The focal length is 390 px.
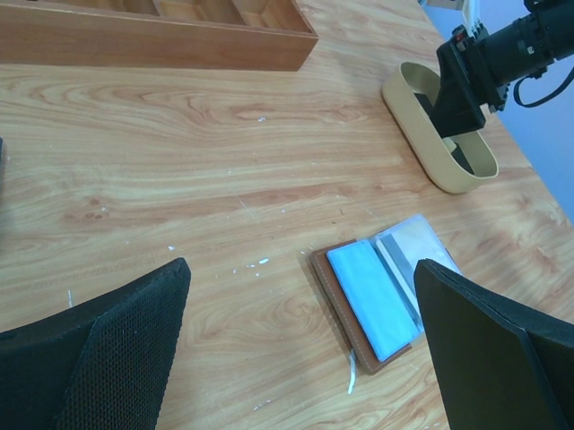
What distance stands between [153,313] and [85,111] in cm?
23.5

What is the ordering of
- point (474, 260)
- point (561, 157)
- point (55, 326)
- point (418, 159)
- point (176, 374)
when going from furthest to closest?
1. point (561, 157)
2. point (418, 159)
3. point (474, 260)
4. point (176, 374)
5. point (55, 326)

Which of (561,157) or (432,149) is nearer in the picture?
(432,149)

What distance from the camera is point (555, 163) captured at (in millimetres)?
673

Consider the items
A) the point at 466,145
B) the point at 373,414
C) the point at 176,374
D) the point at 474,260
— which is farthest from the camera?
the point at 466,145

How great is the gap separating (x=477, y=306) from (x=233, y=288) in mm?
206

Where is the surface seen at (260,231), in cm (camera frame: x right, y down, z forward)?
(-2.1, 1.3, 31.4)

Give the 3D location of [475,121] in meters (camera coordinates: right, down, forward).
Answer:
(0.217, -0.107, 0.433)

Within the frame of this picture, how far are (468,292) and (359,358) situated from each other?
0.201 metres

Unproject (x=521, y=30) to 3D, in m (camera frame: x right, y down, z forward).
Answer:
(0.234, -0.184, 0.374)

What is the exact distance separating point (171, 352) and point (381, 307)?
0.219 metres

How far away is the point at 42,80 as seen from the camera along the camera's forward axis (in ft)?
0.954

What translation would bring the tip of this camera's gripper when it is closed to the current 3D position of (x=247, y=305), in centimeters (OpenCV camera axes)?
(-3.4, 4.4, 12.8)

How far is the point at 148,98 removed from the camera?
0.329 metres

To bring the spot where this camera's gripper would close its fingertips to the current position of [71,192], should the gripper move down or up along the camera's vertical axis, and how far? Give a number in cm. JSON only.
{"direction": "up", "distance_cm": 3.5}

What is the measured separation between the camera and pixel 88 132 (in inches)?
11.29

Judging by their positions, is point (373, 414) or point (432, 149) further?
point (432, 149)

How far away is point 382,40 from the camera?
0.612 metres

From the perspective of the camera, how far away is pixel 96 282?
239 millimetres

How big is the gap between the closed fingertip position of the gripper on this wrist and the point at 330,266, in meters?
0.167

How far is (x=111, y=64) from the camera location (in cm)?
32.5

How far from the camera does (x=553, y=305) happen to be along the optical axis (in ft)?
1.536

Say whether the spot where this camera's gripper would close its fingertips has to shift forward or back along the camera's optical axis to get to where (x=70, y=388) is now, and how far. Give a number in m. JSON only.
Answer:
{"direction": "back", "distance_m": 0.073}

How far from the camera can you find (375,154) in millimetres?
445

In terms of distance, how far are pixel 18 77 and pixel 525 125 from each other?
0.767m

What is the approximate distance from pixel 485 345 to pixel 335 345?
0.216m

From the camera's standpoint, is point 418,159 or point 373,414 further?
point 418,159
